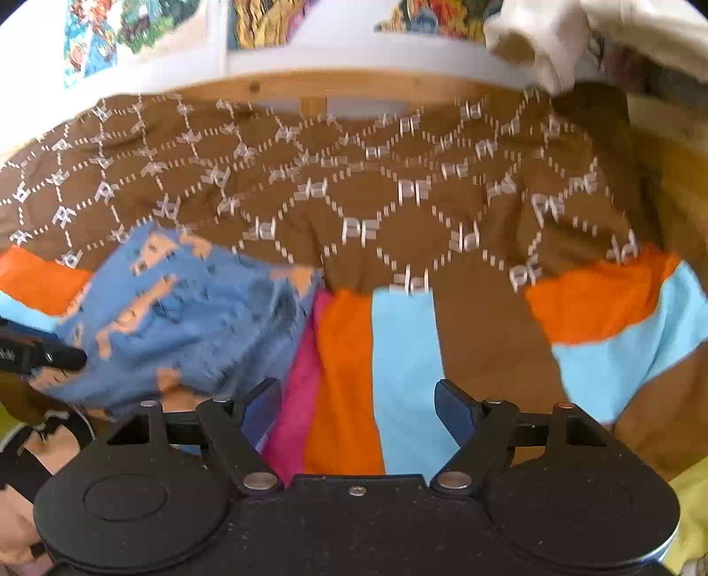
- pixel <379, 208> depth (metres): 0.310
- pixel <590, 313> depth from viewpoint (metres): 0.202
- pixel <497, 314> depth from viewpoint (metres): 0.231
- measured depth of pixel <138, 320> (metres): 0.188
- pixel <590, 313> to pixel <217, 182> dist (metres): 0.423
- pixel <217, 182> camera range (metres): 0.373
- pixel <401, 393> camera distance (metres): 0.188
